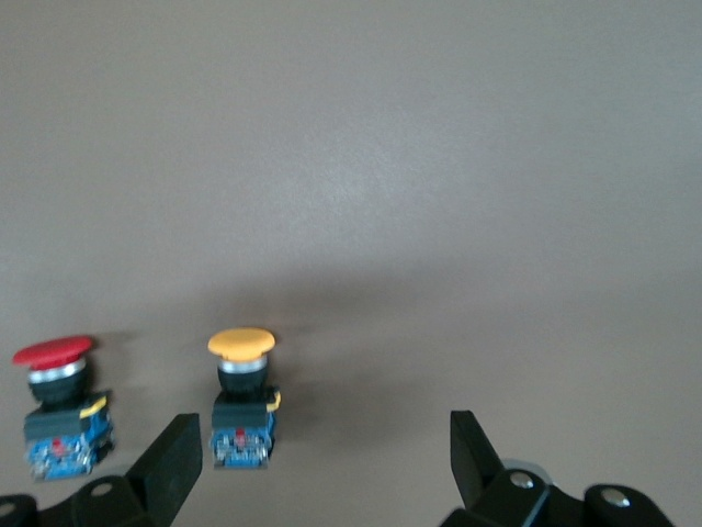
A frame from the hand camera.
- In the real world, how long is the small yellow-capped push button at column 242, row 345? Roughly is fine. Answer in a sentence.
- The overall length of the small yellow-capped push button at column 242, row 345 works out to 4 cm.
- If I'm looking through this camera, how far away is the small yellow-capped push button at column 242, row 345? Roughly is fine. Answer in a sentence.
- The camera sees the small yellow-capped push button at column 242, row 345 at a depth of 25 cm.
